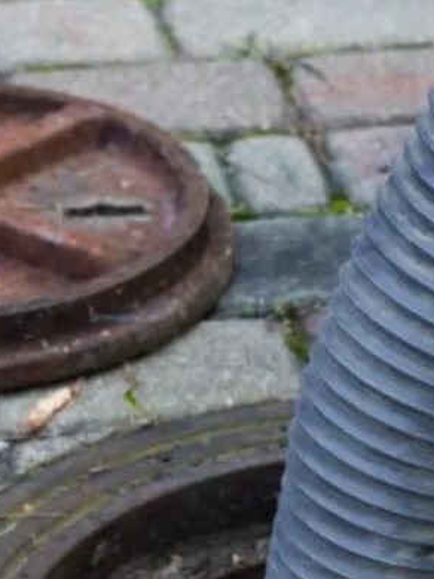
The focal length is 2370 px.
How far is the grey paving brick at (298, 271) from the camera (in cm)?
399.4
